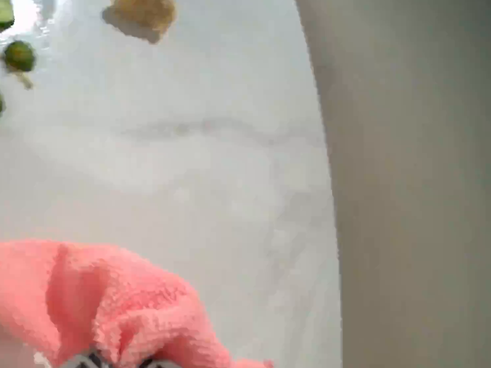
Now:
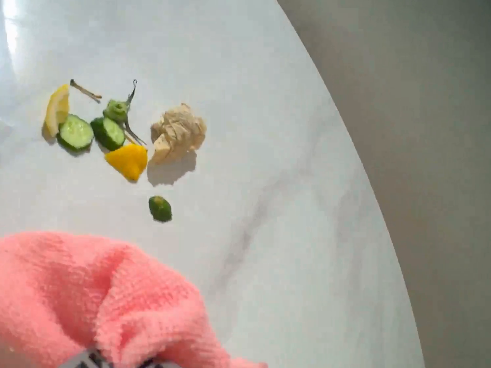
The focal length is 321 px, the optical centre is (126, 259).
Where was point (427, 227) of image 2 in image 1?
[379, 275]
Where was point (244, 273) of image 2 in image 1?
[167, 150]
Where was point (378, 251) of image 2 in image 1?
[320, 262]
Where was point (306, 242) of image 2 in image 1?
[245, 186]
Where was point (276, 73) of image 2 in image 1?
[273, 63]
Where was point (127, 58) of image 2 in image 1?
out of view
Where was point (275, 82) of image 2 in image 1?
[269, 68]
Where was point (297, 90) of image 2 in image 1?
[289, 91]
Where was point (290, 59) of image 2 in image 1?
[293, 69]
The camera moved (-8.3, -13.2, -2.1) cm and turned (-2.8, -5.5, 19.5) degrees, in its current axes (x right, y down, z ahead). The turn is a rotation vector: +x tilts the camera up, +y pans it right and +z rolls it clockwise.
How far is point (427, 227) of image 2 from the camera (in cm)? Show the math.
Match in image 1: (379, 275)
Lens distortion: too large to triangulate
Depth by eye: about 66.4 cm
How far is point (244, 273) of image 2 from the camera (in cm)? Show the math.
Match in image 1: (167, 150)
Lens distortion: small
With the camera's turn undone = (167, 150) rotated by (2.8, 5.5, -19.5) degrees = (156, 118)
Parallax in y = 118 - 273 = -155 px
Pixels from centre = 118 - 259 = -141 px
Depth = (focal length * move down - pixels from centre * move ahead) / parallax = (321 * (-13.2) - (-141) * (-2.1)) / (-155) = (-4237.2 - 296.1) / (-155) = -4533.3 / (-155) = 29.2 cm
